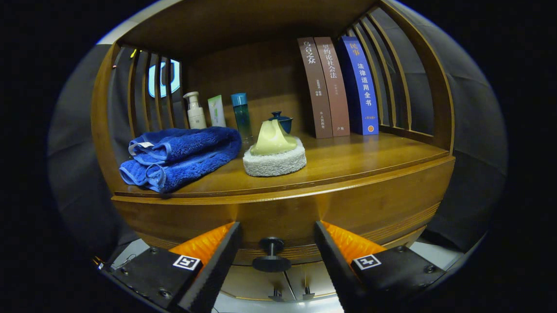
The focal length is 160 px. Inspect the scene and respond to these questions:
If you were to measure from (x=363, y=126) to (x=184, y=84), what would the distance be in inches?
21.01

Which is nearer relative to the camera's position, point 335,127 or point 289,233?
point 289,233

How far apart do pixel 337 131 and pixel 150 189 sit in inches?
13.19

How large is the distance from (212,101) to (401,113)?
16.90 inches

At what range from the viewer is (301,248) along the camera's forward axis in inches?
5.03

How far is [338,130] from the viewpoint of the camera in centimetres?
29.9

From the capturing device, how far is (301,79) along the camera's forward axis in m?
0.417

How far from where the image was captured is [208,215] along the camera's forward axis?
0.411ft

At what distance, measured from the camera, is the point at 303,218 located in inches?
4.82

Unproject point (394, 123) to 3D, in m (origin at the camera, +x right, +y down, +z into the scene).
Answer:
(0.235, -0.080, 0.255)

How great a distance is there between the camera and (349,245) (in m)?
0.085

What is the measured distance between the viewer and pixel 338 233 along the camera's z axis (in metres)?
0.103

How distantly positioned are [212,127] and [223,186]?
0.140 metres

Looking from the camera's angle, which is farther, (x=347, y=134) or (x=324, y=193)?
(x=347, y=134)

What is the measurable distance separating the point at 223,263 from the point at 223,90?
49.5 centimetres

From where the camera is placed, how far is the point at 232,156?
0.826ft

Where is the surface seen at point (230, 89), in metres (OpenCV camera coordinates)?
(-0.146, -0.237, 0.433)

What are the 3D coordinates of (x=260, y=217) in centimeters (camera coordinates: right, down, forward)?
(-1.5, 5.9, 12.3)

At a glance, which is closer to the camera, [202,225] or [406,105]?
[202,225]

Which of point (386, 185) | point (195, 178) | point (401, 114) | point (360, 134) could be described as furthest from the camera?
point (360, 134)

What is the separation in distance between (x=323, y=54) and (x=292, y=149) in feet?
0.806

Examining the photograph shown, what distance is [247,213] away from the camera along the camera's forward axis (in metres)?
0.123

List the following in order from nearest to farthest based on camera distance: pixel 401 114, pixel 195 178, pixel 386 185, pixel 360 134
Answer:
pixel 386 185 → pixel 195 178 → pixel 401 114 → pixel 360 134
